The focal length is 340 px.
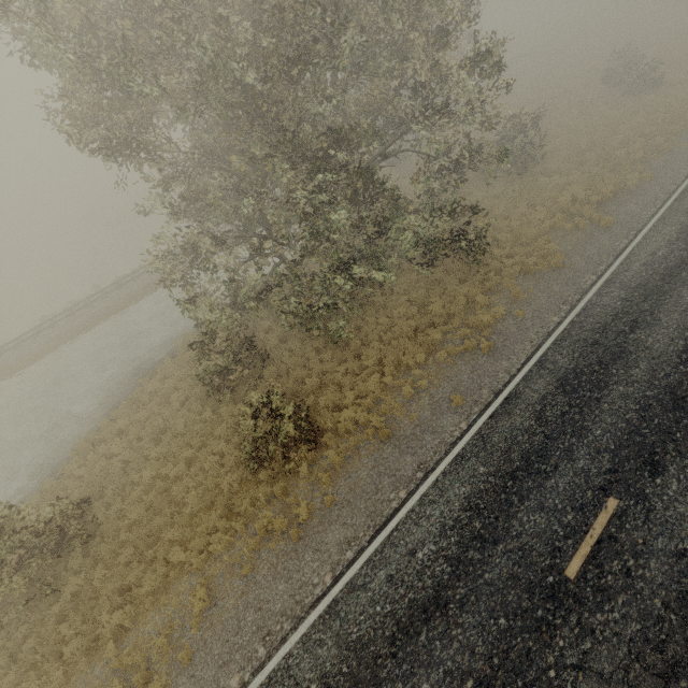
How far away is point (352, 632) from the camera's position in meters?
7.97

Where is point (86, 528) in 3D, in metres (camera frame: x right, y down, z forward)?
(-9.26, 6.63, 12.38)

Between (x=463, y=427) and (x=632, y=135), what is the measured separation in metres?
24.6

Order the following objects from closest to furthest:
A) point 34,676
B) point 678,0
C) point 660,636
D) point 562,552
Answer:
point 660,636, point 562,552, point 34,676, point 678,0

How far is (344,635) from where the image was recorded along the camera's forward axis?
26.1 feet

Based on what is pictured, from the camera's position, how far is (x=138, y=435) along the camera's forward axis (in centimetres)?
1580

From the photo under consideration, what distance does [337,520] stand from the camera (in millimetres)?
10156

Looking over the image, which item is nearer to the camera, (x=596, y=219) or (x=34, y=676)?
(x=34, y=676)

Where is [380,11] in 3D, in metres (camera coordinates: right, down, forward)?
(1.08, -9.94, 10.28)

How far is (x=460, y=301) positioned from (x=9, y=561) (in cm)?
1778

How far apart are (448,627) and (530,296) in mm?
12136

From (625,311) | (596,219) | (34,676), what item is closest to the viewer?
(34,676)

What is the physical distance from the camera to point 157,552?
448 inches

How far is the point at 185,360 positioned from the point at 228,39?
14.3 meters

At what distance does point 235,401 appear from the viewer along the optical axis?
15633 millimetres

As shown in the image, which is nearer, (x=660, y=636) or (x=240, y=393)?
(x=660, y=636)

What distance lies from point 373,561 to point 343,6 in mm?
15342

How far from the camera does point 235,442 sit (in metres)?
13.6

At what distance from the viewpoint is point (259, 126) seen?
10609 mm

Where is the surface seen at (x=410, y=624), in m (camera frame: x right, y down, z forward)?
(1.49, 6.30, 7.73)

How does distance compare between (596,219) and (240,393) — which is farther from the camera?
(596,219)
